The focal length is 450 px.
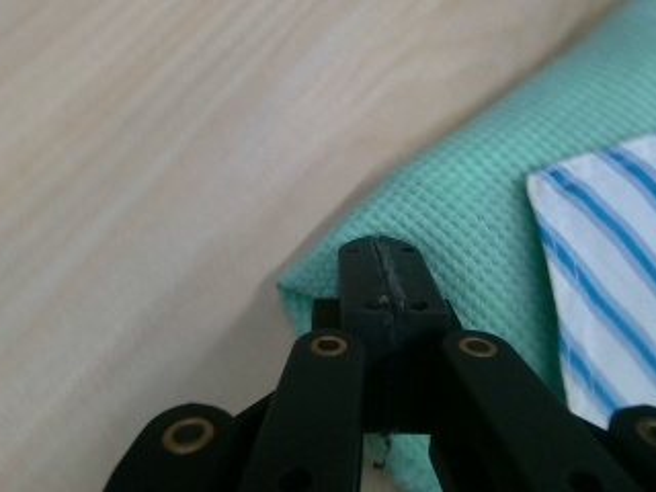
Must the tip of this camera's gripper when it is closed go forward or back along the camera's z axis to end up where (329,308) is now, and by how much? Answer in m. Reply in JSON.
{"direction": "back", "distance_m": 0.024}

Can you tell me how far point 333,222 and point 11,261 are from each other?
0.271ft

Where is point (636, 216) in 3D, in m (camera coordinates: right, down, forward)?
(0.067, -0.006, 0.095)

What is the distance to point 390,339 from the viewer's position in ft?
0.254

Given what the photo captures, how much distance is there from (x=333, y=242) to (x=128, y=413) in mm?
64

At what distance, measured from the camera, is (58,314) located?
112 millimetres

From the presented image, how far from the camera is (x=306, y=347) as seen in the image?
0.072 metres

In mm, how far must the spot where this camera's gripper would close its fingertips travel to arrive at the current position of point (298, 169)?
37

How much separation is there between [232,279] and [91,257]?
0.037 metres

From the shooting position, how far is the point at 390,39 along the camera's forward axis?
13.6 centimetres

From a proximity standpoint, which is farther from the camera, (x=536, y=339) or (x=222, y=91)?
(x=222, y=91)

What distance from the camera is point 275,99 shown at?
0.129m

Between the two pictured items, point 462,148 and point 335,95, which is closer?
point 462,148

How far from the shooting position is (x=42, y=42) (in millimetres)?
129

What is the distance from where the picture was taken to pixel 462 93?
133 mm

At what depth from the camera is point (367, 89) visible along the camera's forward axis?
0.431 ft

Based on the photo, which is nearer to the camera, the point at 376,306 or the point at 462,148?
the point at 376,306

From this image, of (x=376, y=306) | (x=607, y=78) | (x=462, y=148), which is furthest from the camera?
(x=607, y=78)

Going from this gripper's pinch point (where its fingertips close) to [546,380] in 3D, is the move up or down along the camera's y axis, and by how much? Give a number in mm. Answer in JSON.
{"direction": "down", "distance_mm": 21}

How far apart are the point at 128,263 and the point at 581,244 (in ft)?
0.354

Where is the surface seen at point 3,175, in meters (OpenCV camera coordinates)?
(-0.086, -0.019, 0.119)

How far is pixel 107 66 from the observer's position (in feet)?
0.420

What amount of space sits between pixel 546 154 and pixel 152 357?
0.343ft

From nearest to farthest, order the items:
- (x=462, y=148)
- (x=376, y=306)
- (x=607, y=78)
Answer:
(x=376, y=306) < (x=462, y=148) < (x=607, y=78)

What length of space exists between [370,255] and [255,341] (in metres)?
0.040

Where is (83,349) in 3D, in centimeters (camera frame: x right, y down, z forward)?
(-6.0, 2.5, 11.0)

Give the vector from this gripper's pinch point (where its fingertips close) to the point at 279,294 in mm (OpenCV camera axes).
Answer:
(-24, 5, 3)
